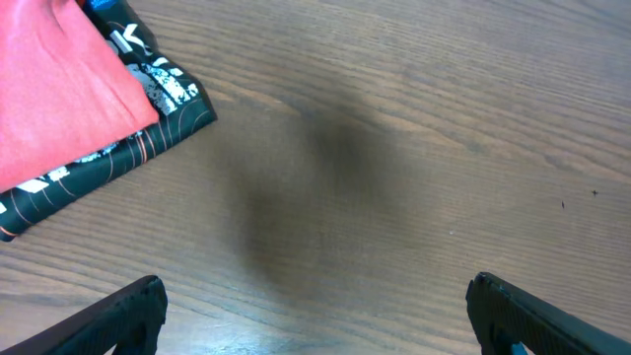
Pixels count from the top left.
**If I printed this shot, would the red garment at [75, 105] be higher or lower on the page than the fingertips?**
Higher.

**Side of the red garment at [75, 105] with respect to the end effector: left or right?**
Left.

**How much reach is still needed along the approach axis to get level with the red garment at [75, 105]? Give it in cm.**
13.6 centimetres.

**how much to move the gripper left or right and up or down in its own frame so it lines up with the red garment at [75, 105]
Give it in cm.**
Left by 15.8 centimetres, then up by 2.4 centimetres.

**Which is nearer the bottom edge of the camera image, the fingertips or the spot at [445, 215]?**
The fingertips.

